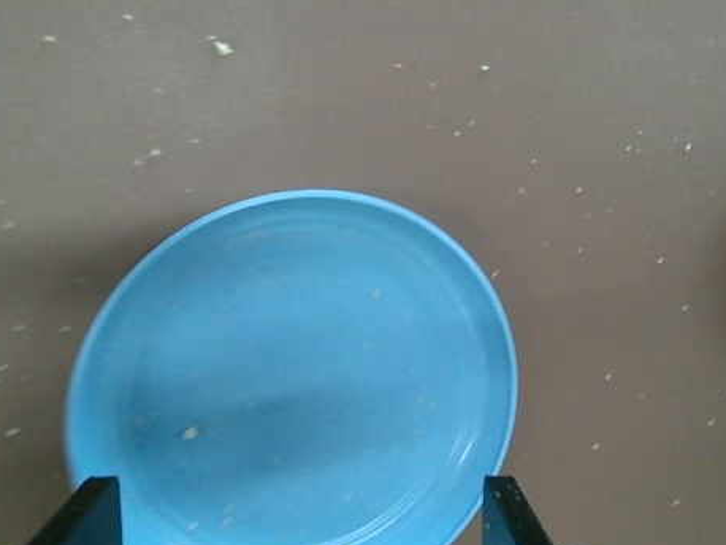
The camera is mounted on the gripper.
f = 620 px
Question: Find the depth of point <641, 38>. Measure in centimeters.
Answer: About 31.8 centimeters.

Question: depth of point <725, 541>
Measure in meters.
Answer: About 0.401 meters.

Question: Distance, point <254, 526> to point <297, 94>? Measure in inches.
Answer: About 7.9 inches.

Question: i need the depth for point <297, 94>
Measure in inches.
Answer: About 10.6 inches.

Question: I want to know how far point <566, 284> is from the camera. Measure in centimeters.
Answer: About 33.0 centimeters.

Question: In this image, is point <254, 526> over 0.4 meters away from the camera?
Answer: No.

